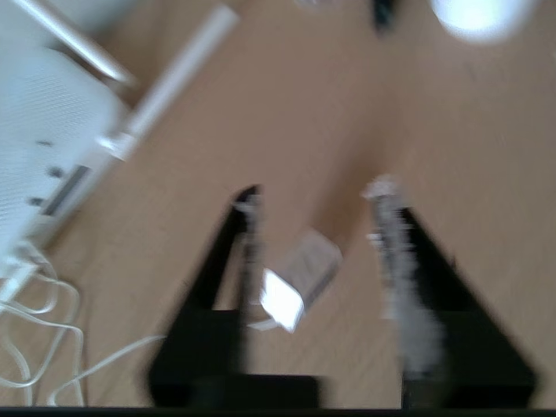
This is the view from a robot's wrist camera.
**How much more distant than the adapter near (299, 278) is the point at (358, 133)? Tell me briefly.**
9 centimeters.

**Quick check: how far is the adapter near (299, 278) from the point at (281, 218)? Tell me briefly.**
They're about 10 centimeters apart.

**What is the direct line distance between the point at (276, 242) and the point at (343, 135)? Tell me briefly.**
Straight line: 10 centimeters.

